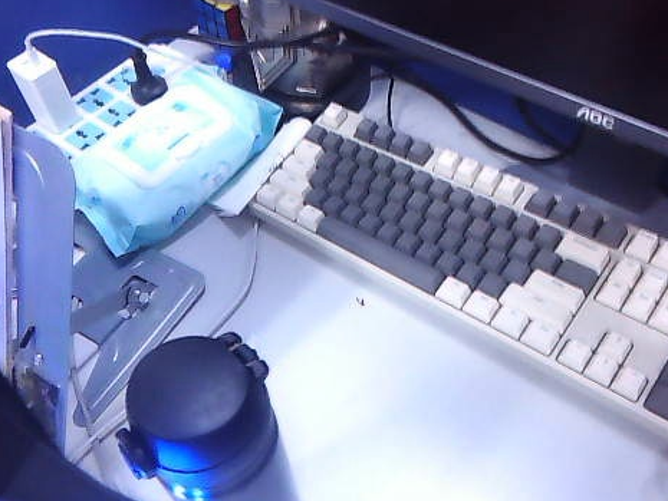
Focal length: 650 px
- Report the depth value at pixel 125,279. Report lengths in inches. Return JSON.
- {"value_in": 22.8}
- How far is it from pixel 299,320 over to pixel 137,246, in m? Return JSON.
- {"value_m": 0.168}
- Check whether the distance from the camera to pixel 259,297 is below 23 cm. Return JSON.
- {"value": false}
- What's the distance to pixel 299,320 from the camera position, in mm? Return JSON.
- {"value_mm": 553}
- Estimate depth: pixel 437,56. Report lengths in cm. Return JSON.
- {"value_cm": 47.4}
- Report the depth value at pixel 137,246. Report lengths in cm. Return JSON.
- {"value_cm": 59.0}
